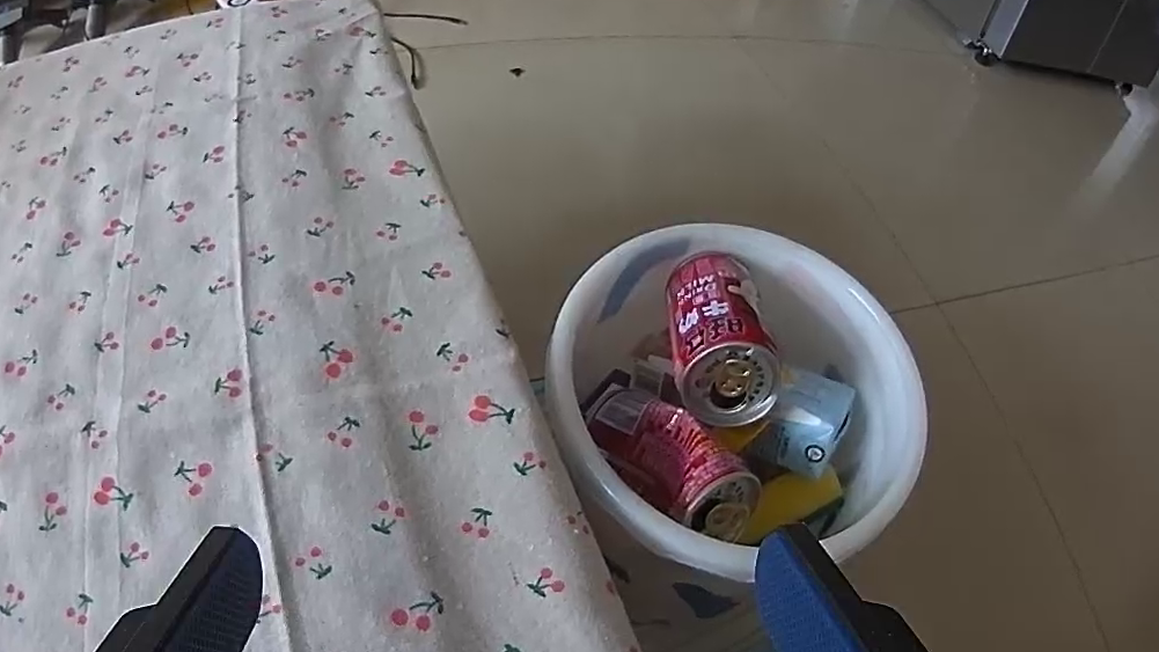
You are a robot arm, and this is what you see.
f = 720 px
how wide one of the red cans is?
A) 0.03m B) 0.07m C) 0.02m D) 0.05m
D) 0.05m
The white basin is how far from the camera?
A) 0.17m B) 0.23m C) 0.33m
C) 0.33m
